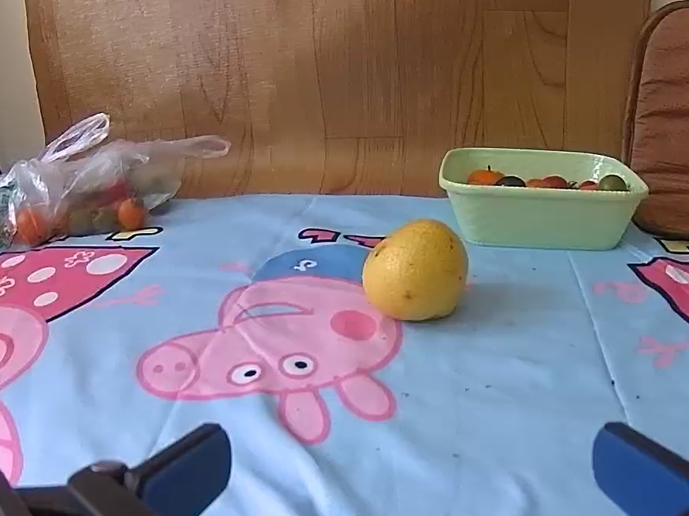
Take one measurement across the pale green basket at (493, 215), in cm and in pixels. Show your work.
Actual size ≈ 15.1 cm
Edge pixels: (447, 193), (639, 204)
Size in pixels = √((639 - 447)² + (204 - 193)²) = 192 px
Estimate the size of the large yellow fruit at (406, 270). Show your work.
Actual size ≈ 6.2 cm
Edge pixels: (363, 270), (467, 270)
Size in pixels = 467 - 363 = 104 px
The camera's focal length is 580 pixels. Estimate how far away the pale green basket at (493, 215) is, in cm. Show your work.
Depth = focal length × actual size / size in pixels = 580 × 15.1 / 192 = 45.6 cm
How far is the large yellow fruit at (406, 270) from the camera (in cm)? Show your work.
Depth = focal length × actual size / size in pixels = 580 × 6.2 / 104 = 34.6 cm
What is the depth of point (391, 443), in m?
0.27
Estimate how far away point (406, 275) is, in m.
0.33
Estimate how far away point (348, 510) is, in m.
0.23
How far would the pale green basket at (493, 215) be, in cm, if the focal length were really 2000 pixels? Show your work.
Depth = focal length × actual size / size in pixels = 2000 × 15.1 / 192 = 157.3 cm
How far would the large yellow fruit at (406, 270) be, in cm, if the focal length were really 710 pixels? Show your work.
Depth = focal length × actual size / size in pixels = 710 × 6.2 / 104 = 42.3 cm
